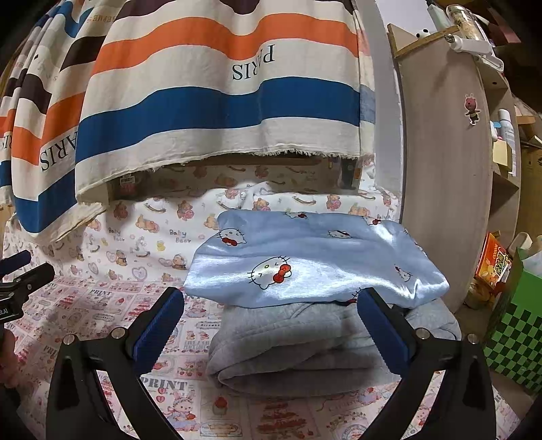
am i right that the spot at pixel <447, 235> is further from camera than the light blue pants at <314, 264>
yes

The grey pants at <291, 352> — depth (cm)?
around 14.3 cm

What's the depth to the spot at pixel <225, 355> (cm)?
around 13.9 cm

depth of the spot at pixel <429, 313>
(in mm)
around 169 mm

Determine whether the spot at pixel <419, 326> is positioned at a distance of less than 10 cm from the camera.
no

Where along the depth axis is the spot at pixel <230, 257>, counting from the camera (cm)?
around 17.2 cm

